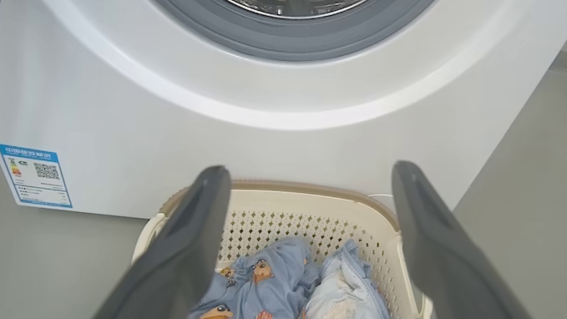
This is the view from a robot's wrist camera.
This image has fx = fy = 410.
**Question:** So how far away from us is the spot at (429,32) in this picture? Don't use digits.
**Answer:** Thirty-eight centimetres

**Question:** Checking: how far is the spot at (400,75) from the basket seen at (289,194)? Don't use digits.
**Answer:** Twenty centimetres

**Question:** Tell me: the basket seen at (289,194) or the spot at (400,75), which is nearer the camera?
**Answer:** The spot at (400,75)

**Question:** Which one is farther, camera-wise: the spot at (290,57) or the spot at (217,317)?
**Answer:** The spot at (217,317)

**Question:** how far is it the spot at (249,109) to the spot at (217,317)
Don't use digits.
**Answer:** Twenty-three centimetres

